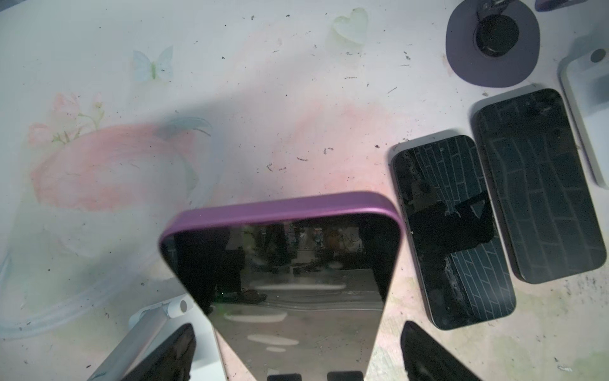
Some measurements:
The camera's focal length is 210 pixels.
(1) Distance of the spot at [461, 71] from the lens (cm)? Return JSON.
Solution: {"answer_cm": 19.0}
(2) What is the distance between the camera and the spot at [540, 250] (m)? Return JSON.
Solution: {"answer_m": 0.177}
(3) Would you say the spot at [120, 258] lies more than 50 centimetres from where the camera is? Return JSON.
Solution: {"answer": false}
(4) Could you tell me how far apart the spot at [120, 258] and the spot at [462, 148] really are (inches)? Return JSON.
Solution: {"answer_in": 12.4}
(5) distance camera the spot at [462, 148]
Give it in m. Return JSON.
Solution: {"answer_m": 0.182}
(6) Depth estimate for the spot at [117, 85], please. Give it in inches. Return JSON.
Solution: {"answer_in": 8.0}
